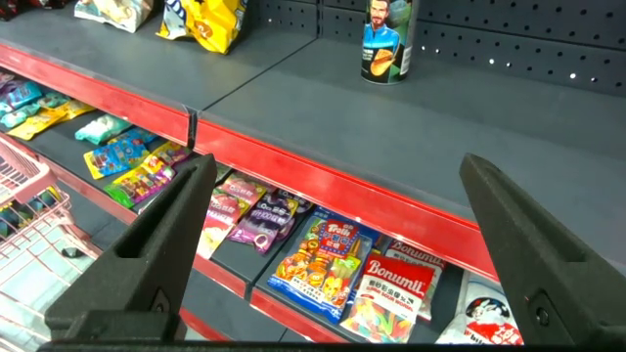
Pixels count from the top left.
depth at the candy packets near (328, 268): 26.0 in
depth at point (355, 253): 26.9 in
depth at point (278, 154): 12.9 in
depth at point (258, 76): 17.8 in
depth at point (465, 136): 13.5 in
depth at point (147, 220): 3.5 in
